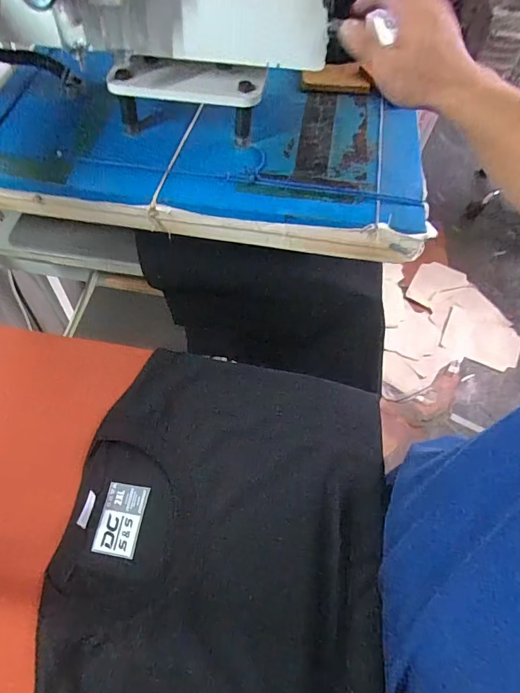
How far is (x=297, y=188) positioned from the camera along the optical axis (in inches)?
20.16

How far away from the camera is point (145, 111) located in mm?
521

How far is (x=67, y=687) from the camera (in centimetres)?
31.0

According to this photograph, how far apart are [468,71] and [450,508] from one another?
387 mm

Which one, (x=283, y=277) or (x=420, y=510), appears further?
(x=283, y=277)

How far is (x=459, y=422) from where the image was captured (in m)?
1.55

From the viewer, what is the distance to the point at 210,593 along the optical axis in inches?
14.63

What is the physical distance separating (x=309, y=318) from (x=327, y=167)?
0.687ft

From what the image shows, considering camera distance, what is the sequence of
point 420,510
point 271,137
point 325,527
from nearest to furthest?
1. point 420,510
2. point 325,527
3. point 271,137

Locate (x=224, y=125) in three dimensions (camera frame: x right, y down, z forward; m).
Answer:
(-0.049, -0.270, 0.521)

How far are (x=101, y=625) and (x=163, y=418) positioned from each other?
20.2 centimetres

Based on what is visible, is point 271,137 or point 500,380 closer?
point 271,137

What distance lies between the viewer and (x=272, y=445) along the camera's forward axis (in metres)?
0.47

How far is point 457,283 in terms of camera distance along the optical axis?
6.361 feet

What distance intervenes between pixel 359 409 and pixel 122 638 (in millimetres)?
338

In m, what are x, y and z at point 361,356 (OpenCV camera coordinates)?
(0.145, 0.019, 0.647)

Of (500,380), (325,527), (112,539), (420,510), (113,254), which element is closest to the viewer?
(420,510)

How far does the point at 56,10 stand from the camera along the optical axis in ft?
1.33

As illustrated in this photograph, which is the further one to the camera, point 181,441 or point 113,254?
point 113,254

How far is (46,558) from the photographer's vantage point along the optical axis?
361mm

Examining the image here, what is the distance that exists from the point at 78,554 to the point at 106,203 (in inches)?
15.52

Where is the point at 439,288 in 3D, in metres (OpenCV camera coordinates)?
(0.737, -0.234, 1.888)

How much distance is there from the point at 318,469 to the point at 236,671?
0.665ft
